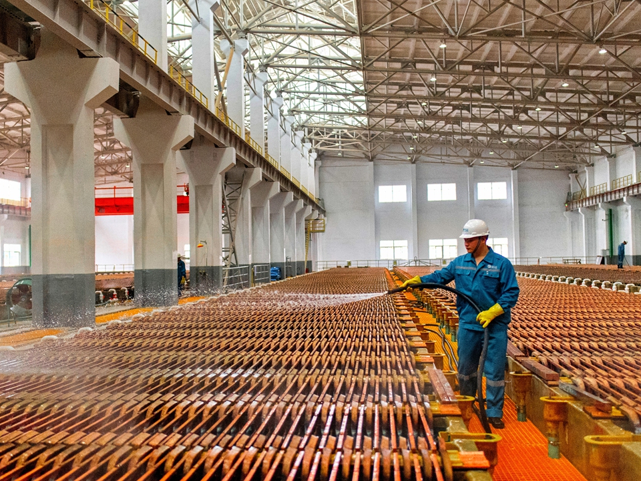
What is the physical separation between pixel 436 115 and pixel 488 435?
1135 inches

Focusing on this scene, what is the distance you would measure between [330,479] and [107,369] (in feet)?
8.73

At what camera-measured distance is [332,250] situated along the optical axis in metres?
44.2

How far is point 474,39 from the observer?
19940mm

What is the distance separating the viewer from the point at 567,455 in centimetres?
379

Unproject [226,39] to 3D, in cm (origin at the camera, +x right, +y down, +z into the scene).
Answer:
(-388, -828, 2153)

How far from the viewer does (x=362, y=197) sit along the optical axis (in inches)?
1737

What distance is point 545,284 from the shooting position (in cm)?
1519

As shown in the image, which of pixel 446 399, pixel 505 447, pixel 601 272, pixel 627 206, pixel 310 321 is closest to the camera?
pixel 446 399

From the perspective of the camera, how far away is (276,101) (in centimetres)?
2911

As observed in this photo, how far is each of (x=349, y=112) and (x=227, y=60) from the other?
14345 millimetres

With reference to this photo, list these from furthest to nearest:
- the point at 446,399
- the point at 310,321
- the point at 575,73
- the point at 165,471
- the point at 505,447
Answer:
1. the point at 575,73
2. the point at 310,321
3. the point at 505,447
4. the point at 446,399
5. the point at 165,471

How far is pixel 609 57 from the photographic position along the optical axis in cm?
2470

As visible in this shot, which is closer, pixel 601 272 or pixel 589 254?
pixel 601 272

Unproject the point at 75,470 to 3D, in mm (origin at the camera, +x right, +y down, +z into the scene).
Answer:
(-1099, 1030, 2298)

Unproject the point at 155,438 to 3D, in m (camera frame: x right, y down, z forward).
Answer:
(-0.84, 1.00, 2.63)

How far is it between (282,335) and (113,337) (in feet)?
6.39

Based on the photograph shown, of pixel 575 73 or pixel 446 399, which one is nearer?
pixel 446 399

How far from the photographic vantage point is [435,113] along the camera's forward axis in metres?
30.3

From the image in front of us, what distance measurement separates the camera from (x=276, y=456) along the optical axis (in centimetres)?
244

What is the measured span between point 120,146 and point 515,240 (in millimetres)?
30540

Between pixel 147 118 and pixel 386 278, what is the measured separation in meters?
9.99

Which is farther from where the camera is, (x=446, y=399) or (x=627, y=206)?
(x=627, y=206)
